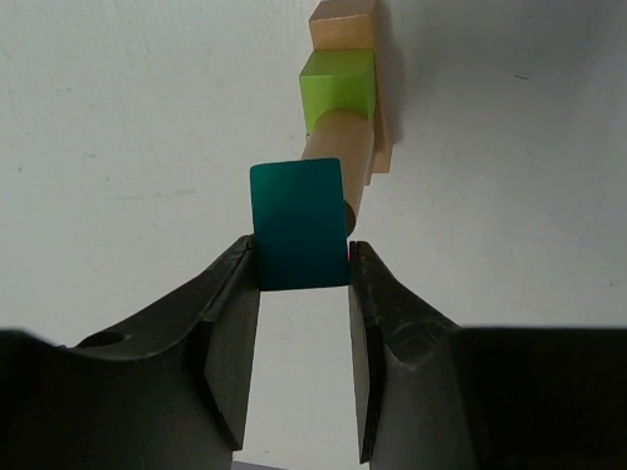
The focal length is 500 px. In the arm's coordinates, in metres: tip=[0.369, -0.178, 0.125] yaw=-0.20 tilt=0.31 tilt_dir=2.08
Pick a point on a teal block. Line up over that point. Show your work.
Teal block: at (298, 196)
Where the gripper would land: (305, 251)
Error right in the image ~ -0.003 m
Error up in the image ~ 0.018 m
Image right, in the arm's axes = (cos(yaw), sin(yaw)) = (cos(-0.20), sin(-0.20)) = (0.980, -0.199)
Image up, in the arm's axes = (-sin(yaw), cos(yaw)) = (0.199, 0.980)
Move = error right * image right + error up * image up = -0.003 * (0.980, -0.199) + 0.018 * (0.199, 0.980) = (0.001, 0.018) m
Target = tip + move = (0.369, -0.178) + (0.001, 0.018) = (0.370, -0.160) m
Length of the move = sqrt(0.001**2 + 0.018**2) = 0.018 m
Lined up already (within 0.02 m)? 0.018 < 0.02, so yes
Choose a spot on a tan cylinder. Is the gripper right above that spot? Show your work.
Tan cylinder: at (342, 135)
Where the gripper would land: (305, 251)
Error right in the image ~ 0.002 m
Error up in the image ~ 0.015 m
Image right, in the arm's axes = (cos(yaw), sin(yaw)) = (cos(-0.20), sin(-0.20)) = (0.980, -0.199)
Image up, in the arm's axes = (-sin(yaw), cos(yaw)) = (0.199, 0.980)
Move = error right * image right + error up * image up = 0.002 * (0.980, -0.199) + 0.015 * (0.199, 0.980) = (0.005, 0.014) m
Target = tip + move = (0.369, -0.178) + (0.005, 0.014) = (0.374, -0.164) m
Length of the move = sqrt(0.005**2 + 0.014**2) = 0.015 m
Lined up (within 0.02 m)? 0.015 < 0.02, so yes
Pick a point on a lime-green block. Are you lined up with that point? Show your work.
Lime-green block: at (337, 78)
Where the gripper would land: (305, 251)
Error right in the image ~ -0.003 m
Error up in the image ~ 0.029 m
Image right, in the arm's axes = (cos(yaw), sin(yaw)) = (cos(-0.20), sin(-0.20)) = (0.980, -0.199)
Image up, in the arm's axes = (-sin(yaw), cos(yaw)) = (0.199, 0.980)
Move = error right * image right + error up * image up = -0.003 * (0.980, -0.199) + 0.029 * (0.199, 0.980) = (0.003, 0.029) m
Target = tip + move = (0.369, -0.178) + (0.003, 0.029) = (0.372, -0.149) m
Length of the move = sqrt(0.003**2 + 0.029**2) = 0.029 m
Lined up (within 0.02 m)? 0.029 >= 0.02, so no
